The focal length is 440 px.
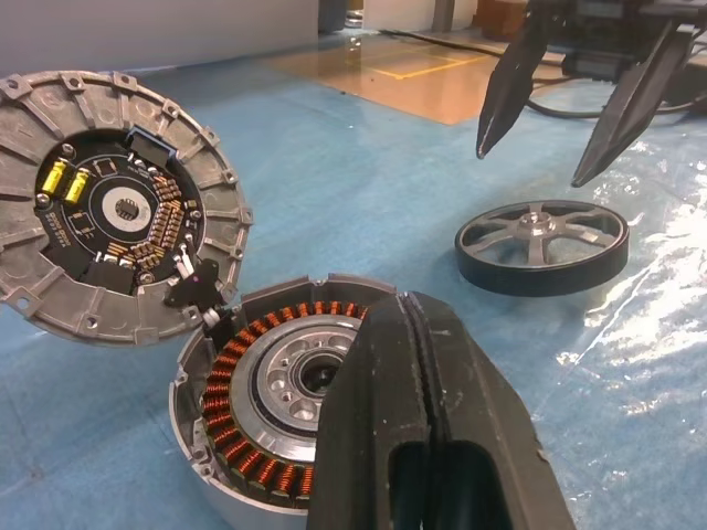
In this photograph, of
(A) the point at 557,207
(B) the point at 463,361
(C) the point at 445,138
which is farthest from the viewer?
(C) the point at 445,138

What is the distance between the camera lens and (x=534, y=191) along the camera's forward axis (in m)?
0.321

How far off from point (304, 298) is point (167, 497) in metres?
0.081

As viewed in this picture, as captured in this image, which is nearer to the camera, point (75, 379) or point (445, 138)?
point (75, 379)

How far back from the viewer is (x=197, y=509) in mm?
136

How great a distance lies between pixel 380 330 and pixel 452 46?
0.824m

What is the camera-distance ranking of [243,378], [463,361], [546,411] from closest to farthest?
[463,361] → [243,378] → [546,411]

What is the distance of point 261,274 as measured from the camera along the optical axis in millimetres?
230

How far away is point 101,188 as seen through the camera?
0.139 m

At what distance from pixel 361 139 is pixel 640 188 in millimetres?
230

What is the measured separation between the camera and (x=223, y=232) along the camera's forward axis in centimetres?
16.7

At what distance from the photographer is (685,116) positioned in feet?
1.608

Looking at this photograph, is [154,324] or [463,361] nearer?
[463,361]

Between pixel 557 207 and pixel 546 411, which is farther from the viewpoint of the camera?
pixel 557 207

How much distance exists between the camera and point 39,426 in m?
0.155

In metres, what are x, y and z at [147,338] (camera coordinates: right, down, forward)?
(-0.065, 0.023, 0.135)

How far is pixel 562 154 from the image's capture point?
38.2 centimetres

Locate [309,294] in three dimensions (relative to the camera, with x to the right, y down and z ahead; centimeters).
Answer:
(-1.7, 1.1, 17.2)

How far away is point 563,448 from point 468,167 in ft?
0.800

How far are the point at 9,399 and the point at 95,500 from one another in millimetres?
62

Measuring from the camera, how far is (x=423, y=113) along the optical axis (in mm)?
458

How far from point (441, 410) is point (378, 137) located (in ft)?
1.196

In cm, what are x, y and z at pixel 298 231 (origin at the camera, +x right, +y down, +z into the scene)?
(-3.4, -2.2, 26.4)
